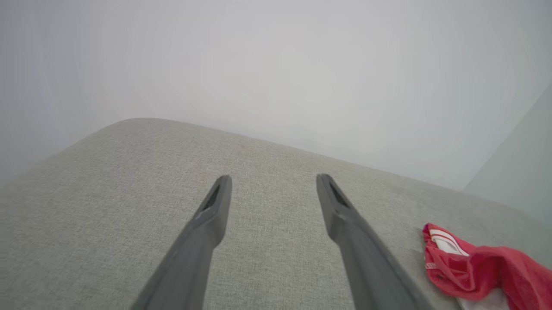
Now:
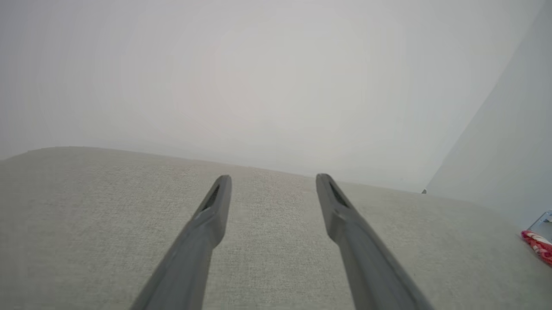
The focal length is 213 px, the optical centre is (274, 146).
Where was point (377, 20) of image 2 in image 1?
[425, 22]
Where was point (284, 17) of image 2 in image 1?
[338, 19]
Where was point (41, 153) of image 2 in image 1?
[141, 120]
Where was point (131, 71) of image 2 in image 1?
[206, 61]
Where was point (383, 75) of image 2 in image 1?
[427, 73]
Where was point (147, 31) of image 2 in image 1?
[223, 29]
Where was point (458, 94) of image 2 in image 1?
[504, 97]
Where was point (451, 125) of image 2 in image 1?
[495, 127]
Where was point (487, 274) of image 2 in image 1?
hidden
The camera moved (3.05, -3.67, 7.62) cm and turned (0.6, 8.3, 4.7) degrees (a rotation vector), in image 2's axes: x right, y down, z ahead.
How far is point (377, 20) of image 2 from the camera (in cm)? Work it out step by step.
Same point in image 1: (425, 22)
Lens distortion: small
Without the rotation = (425, 22) rotated by (-0.6, -8.3, -4.7) degrees = (373, 25)
Parallax in y = 25 - 20 = 5 px, too small to triangulate
Depth by eye ≈ 45.9 cm
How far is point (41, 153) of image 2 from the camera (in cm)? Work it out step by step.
Same point in image 1: (141, 120)
Lens distortion: too large to triangulate
Depth by eye ≈ 33.1 cm
